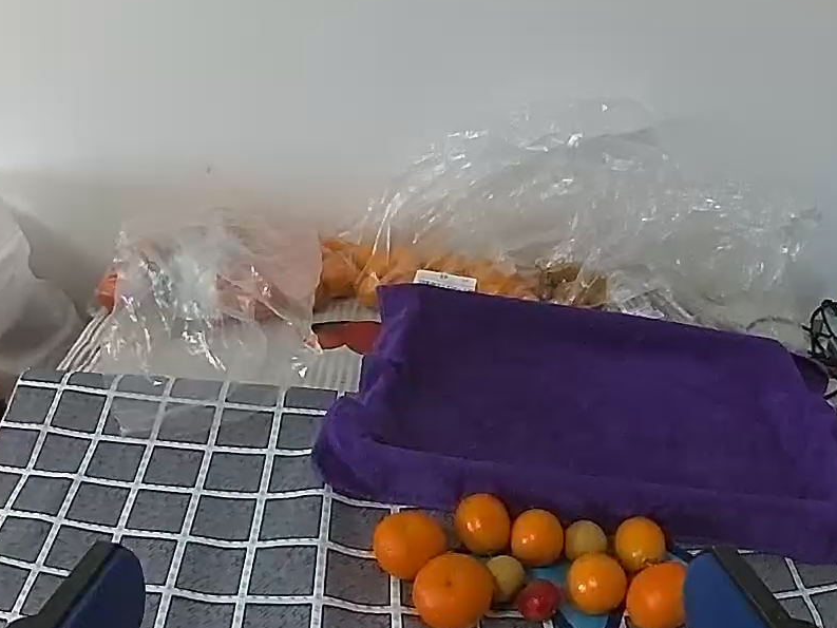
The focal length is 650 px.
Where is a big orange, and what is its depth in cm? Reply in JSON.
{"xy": [452, 590], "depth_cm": 31.2}
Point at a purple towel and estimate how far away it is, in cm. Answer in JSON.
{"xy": [604, 419], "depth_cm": 46.6}
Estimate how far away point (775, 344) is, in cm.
50.8
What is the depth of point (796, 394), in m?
0.458
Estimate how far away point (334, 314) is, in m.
0.583
